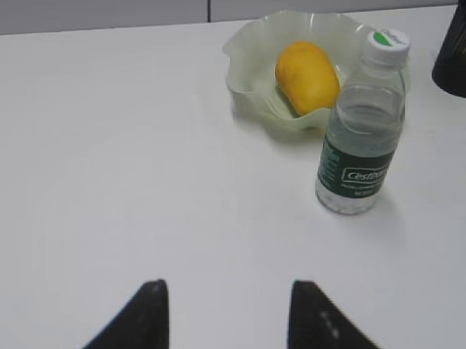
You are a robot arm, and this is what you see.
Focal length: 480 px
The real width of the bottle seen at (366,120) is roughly 5.6 cm.
